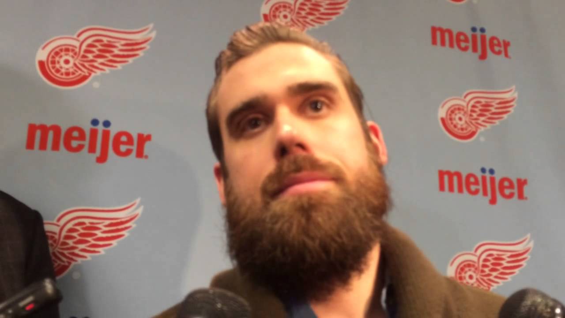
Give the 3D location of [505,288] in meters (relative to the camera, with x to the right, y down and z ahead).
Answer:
(0.47, 0.27, 1.02)

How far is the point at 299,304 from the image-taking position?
628mm

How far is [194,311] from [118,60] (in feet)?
2.42

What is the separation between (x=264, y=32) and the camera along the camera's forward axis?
0.76m

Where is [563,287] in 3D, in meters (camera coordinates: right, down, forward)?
(0.60, 0.27, 1.04)

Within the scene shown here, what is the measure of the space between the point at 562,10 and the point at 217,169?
1032 mm

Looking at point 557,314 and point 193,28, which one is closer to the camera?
point 557,314

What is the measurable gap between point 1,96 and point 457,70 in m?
0.98

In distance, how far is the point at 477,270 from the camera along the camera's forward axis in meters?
1.01

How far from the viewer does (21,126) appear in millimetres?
933

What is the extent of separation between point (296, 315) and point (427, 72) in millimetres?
727

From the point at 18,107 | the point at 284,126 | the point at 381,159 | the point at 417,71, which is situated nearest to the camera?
the point at 284,126

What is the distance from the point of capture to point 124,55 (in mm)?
1012

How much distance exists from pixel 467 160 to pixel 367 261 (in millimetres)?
545

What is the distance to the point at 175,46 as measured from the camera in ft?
3.42

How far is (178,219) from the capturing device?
944mm

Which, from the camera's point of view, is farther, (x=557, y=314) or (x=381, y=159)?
(x=381, y=159)

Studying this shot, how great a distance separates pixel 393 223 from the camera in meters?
1.01

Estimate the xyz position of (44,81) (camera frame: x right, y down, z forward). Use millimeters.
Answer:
(-470, -153, 962)

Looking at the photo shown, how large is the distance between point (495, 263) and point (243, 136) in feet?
2.18

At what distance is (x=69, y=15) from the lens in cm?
101

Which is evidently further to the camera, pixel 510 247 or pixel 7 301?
pixel 510 247

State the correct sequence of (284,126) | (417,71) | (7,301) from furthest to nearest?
(417,71), (284,126), (7,301)
